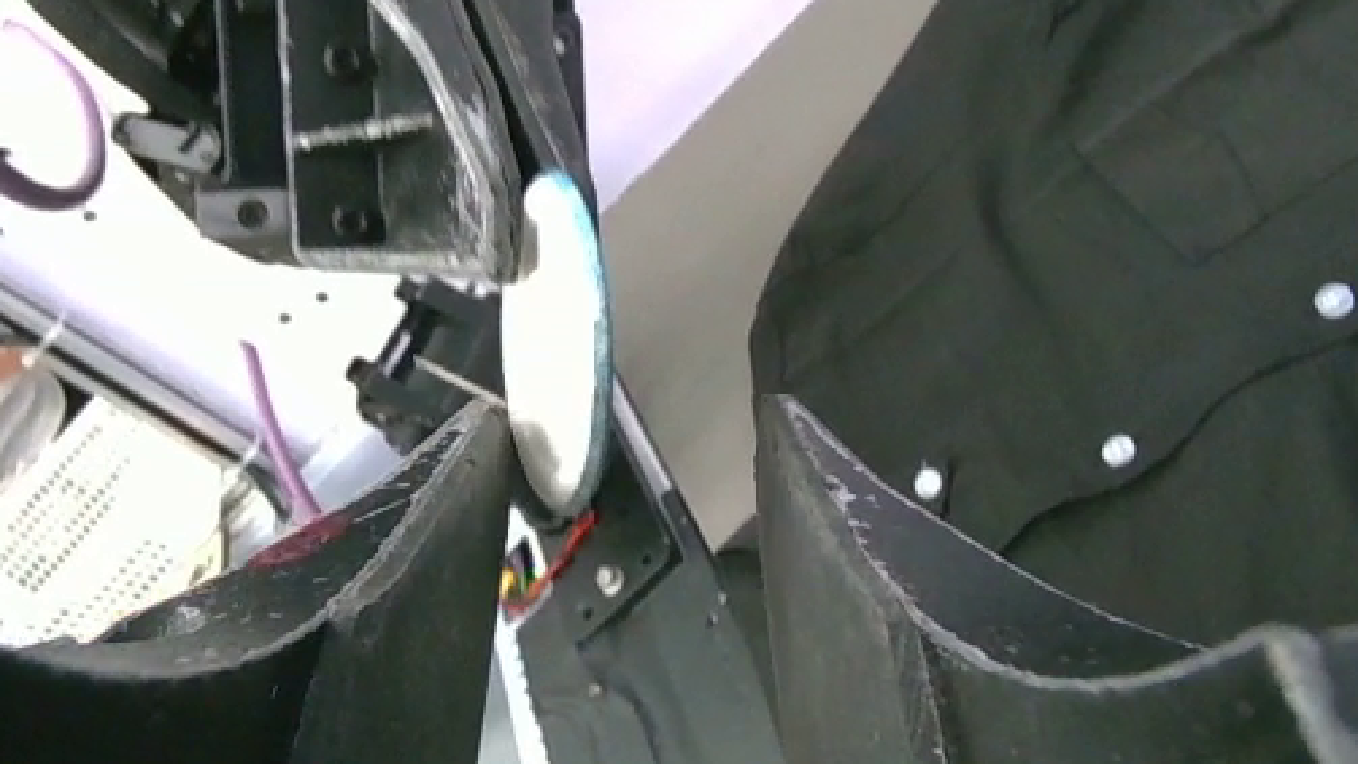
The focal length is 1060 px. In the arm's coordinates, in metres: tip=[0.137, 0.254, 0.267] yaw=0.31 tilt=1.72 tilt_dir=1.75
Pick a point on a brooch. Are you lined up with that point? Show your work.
Brooch: at (557, 330)
Spot straight below the gripper: (632, 416)
Gap right in the picture ≈ 0.008 m, after correcting for the viewing angle (in raw pixels, the point is left of the landing spot)
Gap up in the picture ≈ -0.007 m, after correcting for the viewing angle (in raw pixels, the point is above the landing spot)
Picture right, in the arm's axes = (cos(yaw), sin(yaw)) = (cos(0.31), sin(0.31)) = (0.952, 0.305)
Picture up, in the arm's axes = (-sin(yaw), cos(yaw)) = (-0.305, 0.952)
Move = gap right * picture right + gap up * picture up = 0.008 * (0.952, 0.305) + (-0.007) * (-0.305, 0.952) = (0.010, -0.004) m
New position = tip + move = (0.137, 0.254) + (0.010, -0.004) = (0.147, 0.250) m
Distance to move = sqrt(0.010^2 + (-0.004)^2) = 0.011 m
Lined up (within 0.02 m)? 0.011 < 0.02, so yes
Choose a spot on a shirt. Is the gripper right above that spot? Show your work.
Shirt: at (1227, 160)
Spot straight below the gripper: (632, 416)
Gap right in the picture ≈ 0.105 m
Gap up in the picture ≈ 0.256 m
Picture right, in the arm's axes = (cos(yaw), sin(yaw)) = (cos(0.31), sin(0.31)) = (0.952, 0.305)
Picture up, in the arm's axes = (-sin(yaw), cos(yaw)) = (-0.305, 0.952)
Move = gap right * picture right + gap up * picture up = 0.105 * (0.952, 0.305) + 0.256 * (-0.305, 0.952) = (0.022, 0.276) m
New position = tip + move = (0.137, 0.254) + (0.022, 0.276) = (0.159, 0.530) m
Distance to move = sqrt(0.022^2 + 0.276^2) = 0.277 m
Lined up (within 0.02 m)? 0.277 >= 0.02, so no
